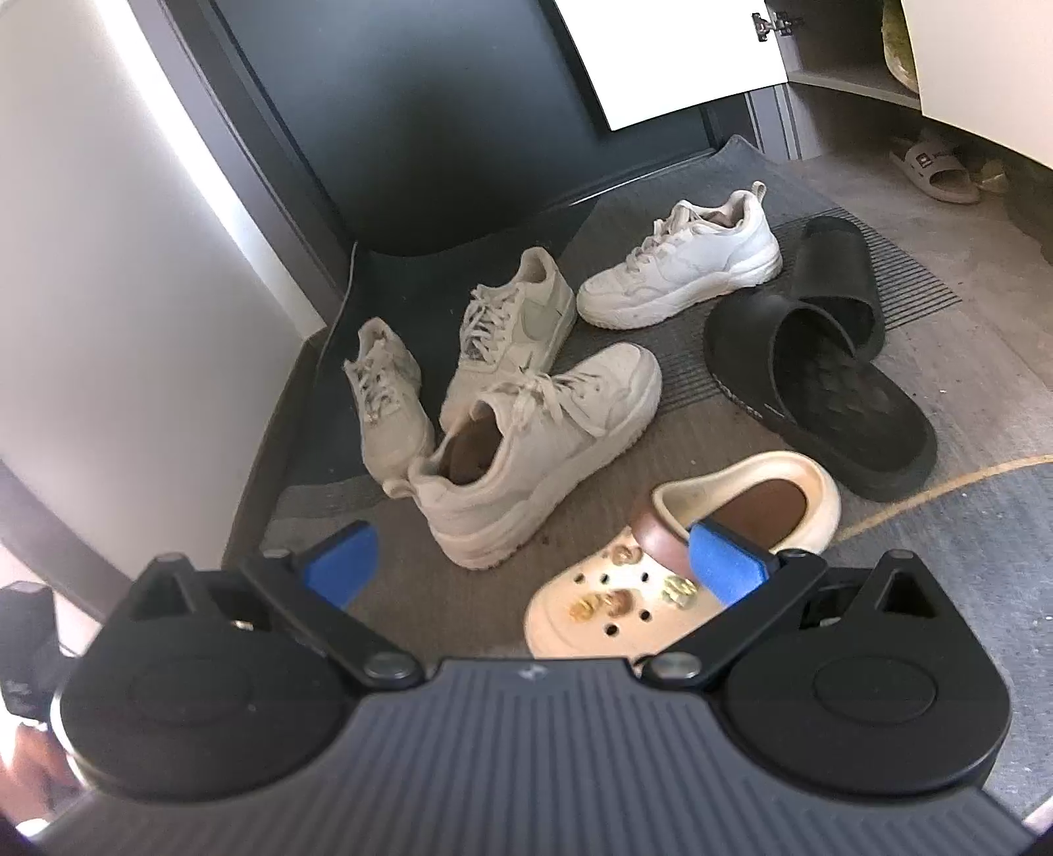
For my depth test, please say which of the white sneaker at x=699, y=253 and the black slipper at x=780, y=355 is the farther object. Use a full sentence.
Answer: Seen from the camera, of the white sneaker at x=699, y=253 and the black slipper at x=780, y=355 the further one is the white sneaker.
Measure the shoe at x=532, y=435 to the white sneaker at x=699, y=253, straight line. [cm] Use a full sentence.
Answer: Measured in 3D, the distance from the shoe at x=532, y=435 to the white sneaker at x=699, y=253 is 32.3 cm.
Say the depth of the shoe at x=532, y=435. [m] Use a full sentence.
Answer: From the lens, the shoe at x=532, y=435 is about 0.413 m away.
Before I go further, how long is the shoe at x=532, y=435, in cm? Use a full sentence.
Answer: The real-world length of the shoe at x=532, y=435 comes to approximately 27.1 cm.
